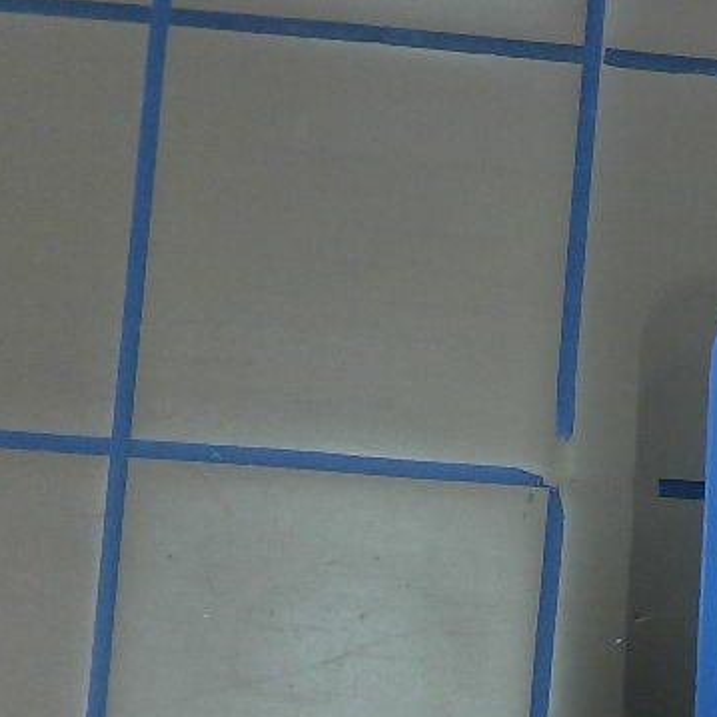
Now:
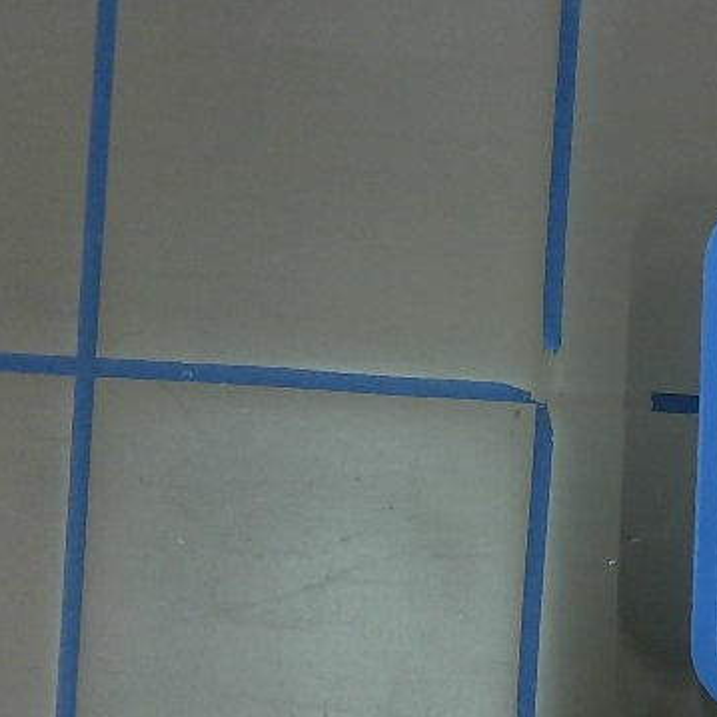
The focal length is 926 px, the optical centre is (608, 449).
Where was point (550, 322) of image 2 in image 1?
[563, 410]
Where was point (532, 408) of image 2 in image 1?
[544, 492]
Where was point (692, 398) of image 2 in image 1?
[698, 484]
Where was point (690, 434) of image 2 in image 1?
[695, 519]
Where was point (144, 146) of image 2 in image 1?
[183, 240]
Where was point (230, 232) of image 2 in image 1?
[261, 322]
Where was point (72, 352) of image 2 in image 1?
[108, 433]
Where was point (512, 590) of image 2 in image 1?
[522, 666]
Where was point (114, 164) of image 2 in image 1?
[154, 256]
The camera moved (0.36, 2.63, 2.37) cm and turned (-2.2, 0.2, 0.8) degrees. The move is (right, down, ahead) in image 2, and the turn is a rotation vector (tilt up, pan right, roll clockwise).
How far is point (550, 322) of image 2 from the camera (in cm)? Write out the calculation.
Match in image 1: (563, 410)
Lens distortion: small
With the camera's turn undone = (563, 410) rotated by (2.2, -0.2, -0.8) degrees = (559, 375)
Shift in y = 375 - 322 = 53 px
Pixels from centre = 375 - 449 = -74 px
Depth = (focal length · move down - pixels from centre · move ahead) / shift = (926 · 2.63 - (-74) · 2.37) / 53 = (2435.38 - (-175.38)) / 53 = 2610.76 / 53 = 49.3 cm
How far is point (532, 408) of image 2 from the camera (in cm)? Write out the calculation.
Match in image 1: (544, 492)
Lens distortion: small
With the camera's turn undone = (544, 492) rotated by (2.2, -0.2, -0.8) degrees = (541, 457)
Shift in y = 457 - 408 = 49 px
Pixels from centre = 457 - 449 = 8 px
Depth = (focal length · move down - pixels from centre · move ahead) / shift = (926 · 2.63 - 8 · 2.37) / 49 = (2435.38 - 18.96) / 49 = 2416.42 / 49 = 49.3 cm
